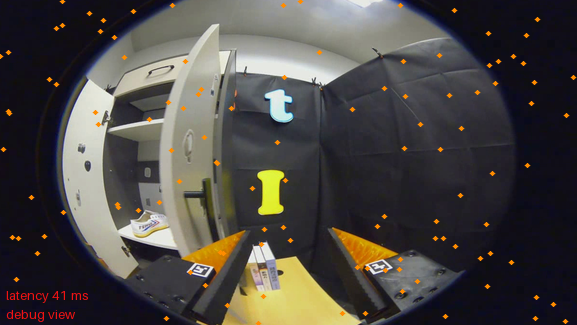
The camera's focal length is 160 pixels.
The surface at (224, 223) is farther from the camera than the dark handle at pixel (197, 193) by 18.8 cm.
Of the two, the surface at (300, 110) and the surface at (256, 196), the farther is the surface at (300, 110).
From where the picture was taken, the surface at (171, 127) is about 13.2 cm away.
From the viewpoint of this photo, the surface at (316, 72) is 124.1 cm away.
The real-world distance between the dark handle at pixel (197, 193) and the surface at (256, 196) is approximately 73.0 cm.
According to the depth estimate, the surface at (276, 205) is 91.9 cm from the camera.
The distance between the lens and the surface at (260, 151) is 90.7 cm.
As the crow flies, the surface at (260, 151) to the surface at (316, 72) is 106.6 cm.
